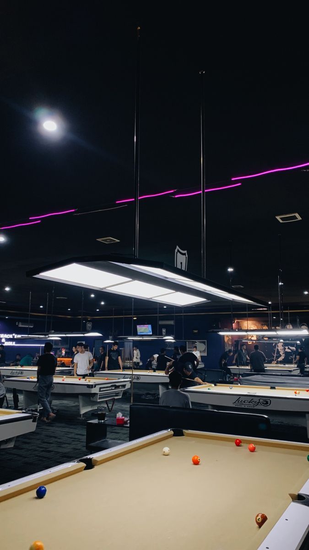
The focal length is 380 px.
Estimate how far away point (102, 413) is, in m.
4.76
